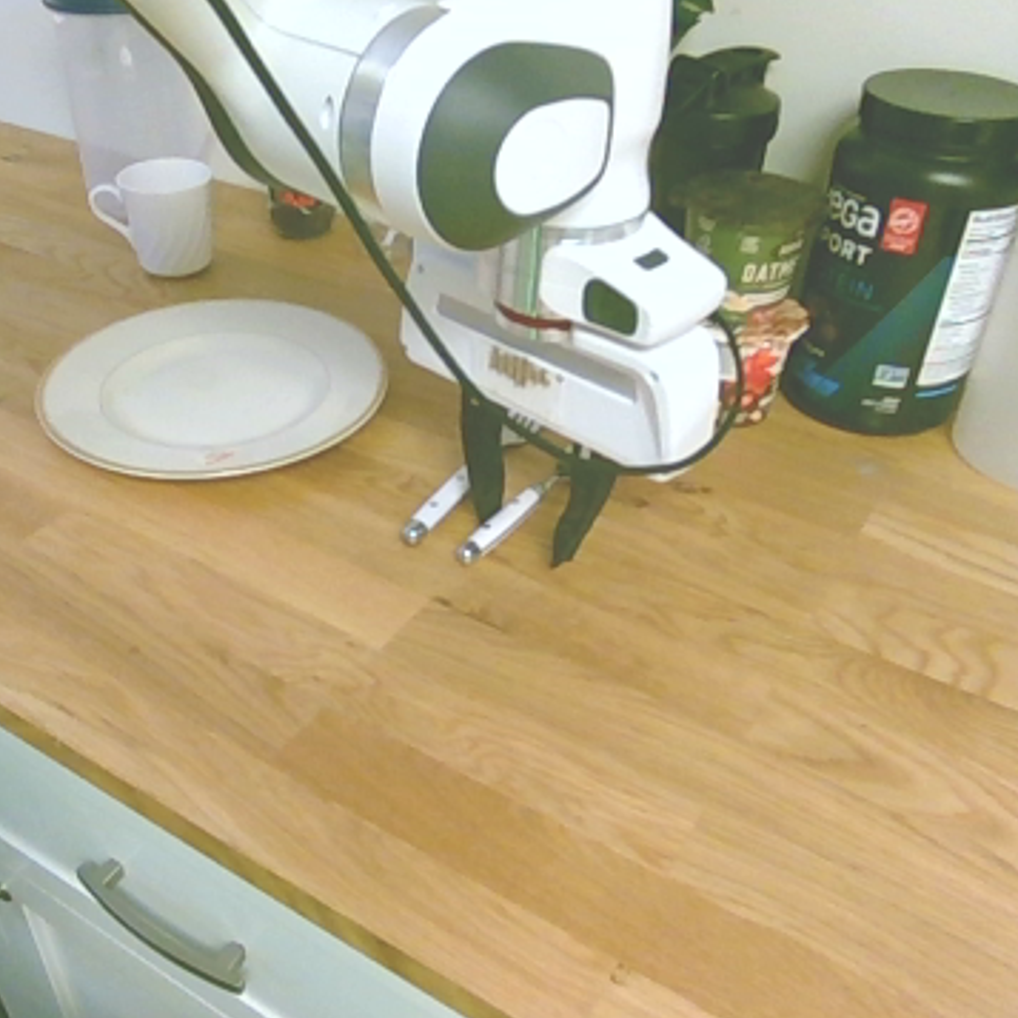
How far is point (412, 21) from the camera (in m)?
0.45
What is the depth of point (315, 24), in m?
0.48
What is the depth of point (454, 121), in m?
0.43
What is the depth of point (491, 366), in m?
0.63
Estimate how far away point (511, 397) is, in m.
0.63
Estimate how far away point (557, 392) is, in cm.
60.5
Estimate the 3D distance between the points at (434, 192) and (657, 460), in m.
0.20
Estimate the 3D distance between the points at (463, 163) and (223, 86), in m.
0.13
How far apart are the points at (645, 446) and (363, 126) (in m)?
0.22
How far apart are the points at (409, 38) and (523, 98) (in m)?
0.05
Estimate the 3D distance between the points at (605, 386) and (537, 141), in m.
0.16
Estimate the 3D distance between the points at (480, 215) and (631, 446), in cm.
17.5
